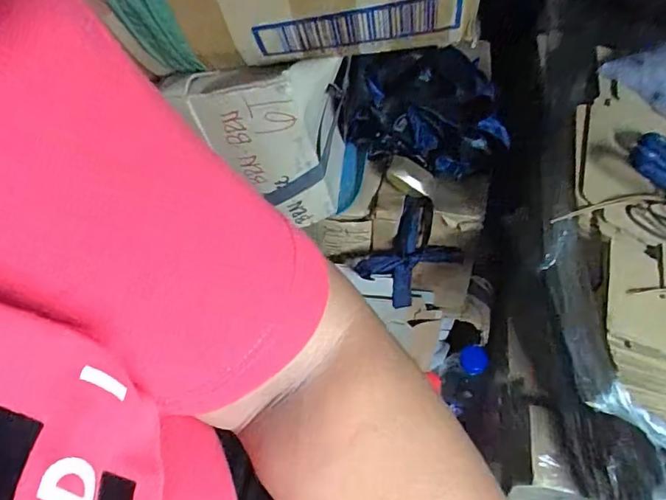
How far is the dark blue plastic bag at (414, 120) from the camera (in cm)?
50.9
